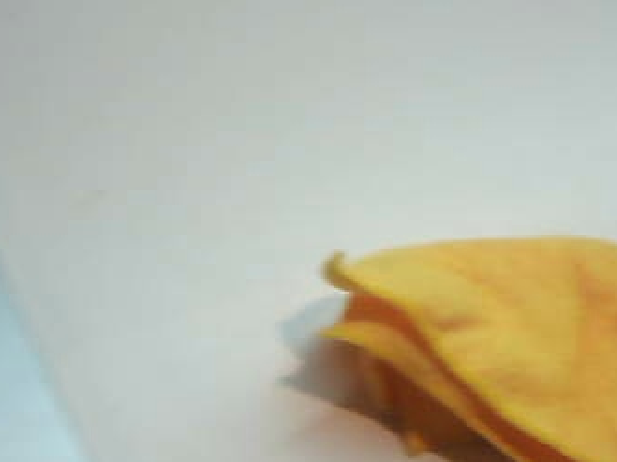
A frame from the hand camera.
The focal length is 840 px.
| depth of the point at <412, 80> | 0.50 meters |
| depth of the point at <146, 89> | 0.44 meters |
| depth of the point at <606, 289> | 0.35 meters |
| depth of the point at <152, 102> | 0.43 meters |
